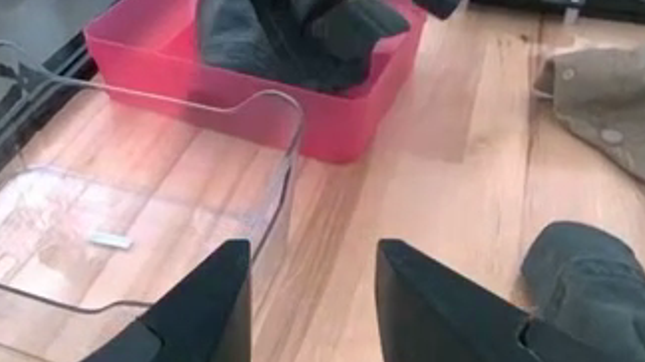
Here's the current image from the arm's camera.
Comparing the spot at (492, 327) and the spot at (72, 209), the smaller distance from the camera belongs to the spot at (492, 327).
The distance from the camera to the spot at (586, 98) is 528mm.
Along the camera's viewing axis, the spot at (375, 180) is 495mm out.
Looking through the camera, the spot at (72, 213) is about 459mm away.
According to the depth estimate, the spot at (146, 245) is 439mm from the camera.
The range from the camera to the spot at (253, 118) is 497mm.
